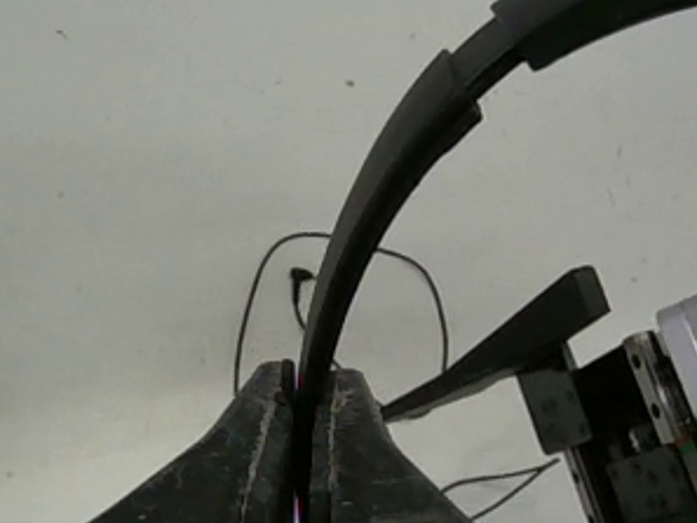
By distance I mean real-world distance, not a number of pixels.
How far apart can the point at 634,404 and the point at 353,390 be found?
275 mm

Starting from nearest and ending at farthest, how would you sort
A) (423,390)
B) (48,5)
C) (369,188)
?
(369,188), (423,390), (48,5)

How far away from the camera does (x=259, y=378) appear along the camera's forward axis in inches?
5.38

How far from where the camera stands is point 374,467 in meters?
0.10

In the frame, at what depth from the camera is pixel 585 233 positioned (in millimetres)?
719

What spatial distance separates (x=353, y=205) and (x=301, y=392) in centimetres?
2.8

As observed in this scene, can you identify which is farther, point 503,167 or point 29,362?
point 503,167

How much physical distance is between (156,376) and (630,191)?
41.0 centimetres

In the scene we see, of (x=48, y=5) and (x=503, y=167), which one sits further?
(x=503, y=167)

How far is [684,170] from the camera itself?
2.542ft

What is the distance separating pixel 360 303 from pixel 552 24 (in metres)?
0.53

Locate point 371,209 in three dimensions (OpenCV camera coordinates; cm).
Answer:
(0.3, -0.6, 11.7)

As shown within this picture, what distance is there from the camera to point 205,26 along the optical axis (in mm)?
663

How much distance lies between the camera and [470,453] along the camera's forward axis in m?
0.63

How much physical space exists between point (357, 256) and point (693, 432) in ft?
0.85

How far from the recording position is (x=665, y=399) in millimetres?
346

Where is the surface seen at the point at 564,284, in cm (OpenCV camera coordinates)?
(8.3, 0.9, 35.3)

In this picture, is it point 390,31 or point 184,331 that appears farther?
point 390,31

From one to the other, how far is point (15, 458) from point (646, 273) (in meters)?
0.48

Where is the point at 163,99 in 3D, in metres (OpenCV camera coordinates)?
(-0.127, -0.111, 0.633)

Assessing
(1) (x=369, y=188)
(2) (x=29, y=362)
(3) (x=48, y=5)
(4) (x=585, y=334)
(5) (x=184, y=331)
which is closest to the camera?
(1) (x=369, y=188)

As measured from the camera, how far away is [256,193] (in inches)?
25.00

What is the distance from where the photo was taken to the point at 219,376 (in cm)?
58.6
